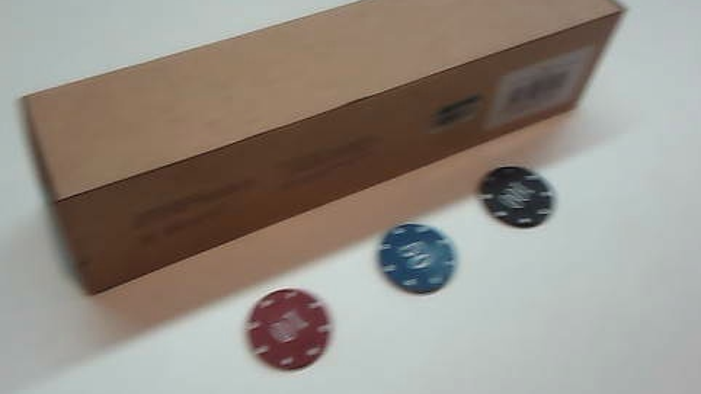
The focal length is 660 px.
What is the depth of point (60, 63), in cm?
39.5
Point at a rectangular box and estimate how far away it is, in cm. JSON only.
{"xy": [306, 102], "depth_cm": 29.1}
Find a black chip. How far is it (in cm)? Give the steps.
Location: (517, 195)
Opposite edges: (479, 197), (553, 197)
Size in the image = 553 − 479 = 74 px
Physical size ≈ 4.0 cm
Depth = focal length × physical size / size in the image = 660 × 4.0 / 74 = 35.7 cm
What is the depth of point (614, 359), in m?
0.30
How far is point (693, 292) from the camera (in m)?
0.32
